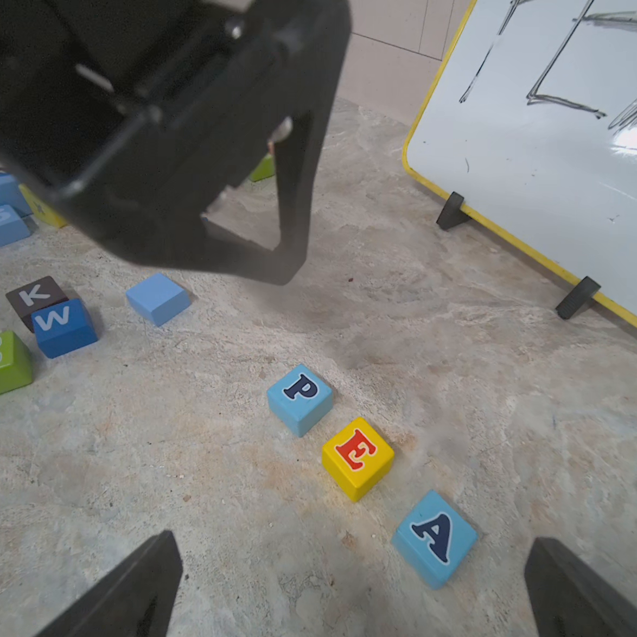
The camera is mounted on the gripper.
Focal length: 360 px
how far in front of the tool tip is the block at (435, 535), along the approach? About 5.6 cm, forward only.
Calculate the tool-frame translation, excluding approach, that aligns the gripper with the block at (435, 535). To line the gripper up with the block at (435, 535) in its own frame, it should move 4.0 cm to the right and 6.6 cm down.
